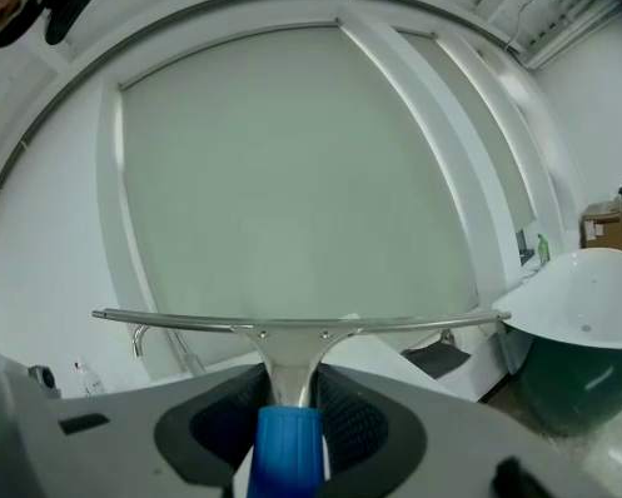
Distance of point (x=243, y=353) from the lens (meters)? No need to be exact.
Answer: Depth: 0.68 m.
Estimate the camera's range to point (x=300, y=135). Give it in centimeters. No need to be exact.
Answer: It's about 82 cm away.
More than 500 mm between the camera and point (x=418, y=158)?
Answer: yes
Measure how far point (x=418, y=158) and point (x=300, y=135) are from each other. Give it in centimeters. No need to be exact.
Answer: ~61 cm
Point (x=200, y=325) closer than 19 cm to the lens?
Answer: yes
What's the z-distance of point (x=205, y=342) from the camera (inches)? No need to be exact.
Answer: About 26 in.
